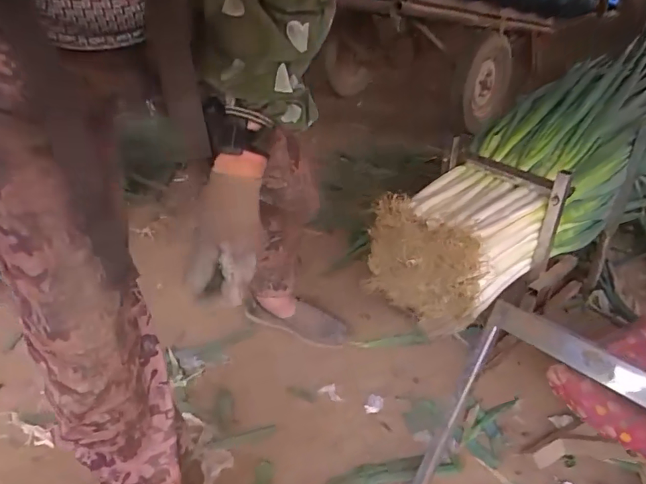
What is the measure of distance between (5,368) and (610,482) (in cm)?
122.5

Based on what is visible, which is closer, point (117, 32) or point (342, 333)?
point (117, 32)

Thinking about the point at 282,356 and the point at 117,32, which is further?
the point at 282,356

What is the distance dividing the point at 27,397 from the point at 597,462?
3.624 ft

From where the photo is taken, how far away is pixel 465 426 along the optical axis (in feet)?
3.128

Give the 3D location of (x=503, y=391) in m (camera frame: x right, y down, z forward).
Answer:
(0.407, 0.336, 1.085)

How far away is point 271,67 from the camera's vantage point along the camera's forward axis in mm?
445

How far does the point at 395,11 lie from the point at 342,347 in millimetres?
1241

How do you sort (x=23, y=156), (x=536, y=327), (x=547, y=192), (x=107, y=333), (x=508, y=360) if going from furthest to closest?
(x=508, y=360) → (x=547, y=192) → (x=536, y=327) → (x=107, y=333) → (x=23, y=156)

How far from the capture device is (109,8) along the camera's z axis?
438 mm

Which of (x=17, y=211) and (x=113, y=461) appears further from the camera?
(x=113, y=461)

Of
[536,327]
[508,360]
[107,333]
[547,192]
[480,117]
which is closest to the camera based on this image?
[107,333]

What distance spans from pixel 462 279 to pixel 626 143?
1.924ft

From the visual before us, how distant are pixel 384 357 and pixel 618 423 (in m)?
0.530

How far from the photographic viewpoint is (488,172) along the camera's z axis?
3.614ft

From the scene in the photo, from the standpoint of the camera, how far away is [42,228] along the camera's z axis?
0.484 meters

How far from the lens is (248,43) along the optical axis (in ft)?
1.464

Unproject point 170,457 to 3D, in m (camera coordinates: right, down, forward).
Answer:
(-0.219, 0.312, 0.721)

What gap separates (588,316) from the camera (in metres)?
1.186

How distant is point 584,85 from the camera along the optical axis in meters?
1.152

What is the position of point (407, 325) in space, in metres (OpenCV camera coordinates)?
(0.205, 0.203, 1.181)

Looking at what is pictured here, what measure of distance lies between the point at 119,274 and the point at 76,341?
7.8 centimetres

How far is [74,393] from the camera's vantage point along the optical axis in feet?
1.822
